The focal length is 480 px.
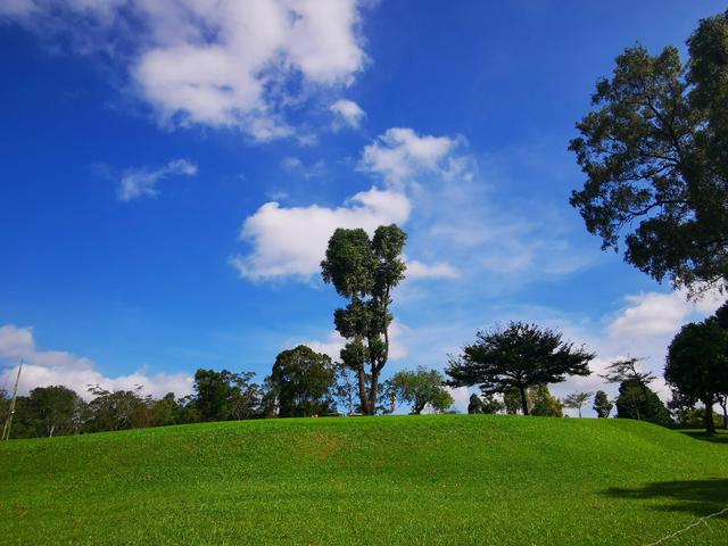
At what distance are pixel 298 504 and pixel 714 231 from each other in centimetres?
2276

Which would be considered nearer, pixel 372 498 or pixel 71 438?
pixel 372 498

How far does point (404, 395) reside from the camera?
63875 mm

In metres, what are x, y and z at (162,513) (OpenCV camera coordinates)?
(-6.35, 7.57, 15.04)

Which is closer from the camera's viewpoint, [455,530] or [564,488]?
[455,530]

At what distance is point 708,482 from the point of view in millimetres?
19406

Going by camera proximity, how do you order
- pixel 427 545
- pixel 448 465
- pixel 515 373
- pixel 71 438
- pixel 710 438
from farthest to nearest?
pixel 515 373
pixel 710 438
pixel 71 438
pixel 448 465
pixel 427 545

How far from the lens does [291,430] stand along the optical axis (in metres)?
28.9

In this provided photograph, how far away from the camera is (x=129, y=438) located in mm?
27812

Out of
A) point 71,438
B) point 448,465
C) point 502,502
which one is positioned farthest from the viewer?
point 71,438

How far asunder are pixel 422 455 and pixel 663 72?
962 inches

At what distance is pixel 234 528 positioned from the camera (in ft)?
42.0

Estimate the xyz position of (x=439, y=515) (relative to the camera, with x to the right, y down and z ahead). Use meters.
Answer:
(2.23, 7.16, 14.09)

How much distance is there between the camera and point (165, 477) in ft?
72.4

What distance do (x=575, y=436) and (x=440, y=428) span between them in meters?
8.05

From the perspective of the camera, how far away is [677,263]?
24.7 meters

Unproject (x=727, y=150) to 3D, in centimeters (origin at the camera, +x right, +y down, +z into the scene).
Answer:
(1610, -542, 2117)

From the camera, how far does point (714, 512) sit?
1245 centimetres

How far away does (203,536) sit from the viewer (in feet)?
39.2

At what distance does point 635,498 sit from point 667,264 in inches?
553

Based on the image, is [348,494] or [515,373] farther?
[515,373]

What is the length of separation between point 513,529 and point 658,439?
27.0 m

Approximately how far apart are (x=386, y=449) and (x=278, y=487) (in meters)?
7.92
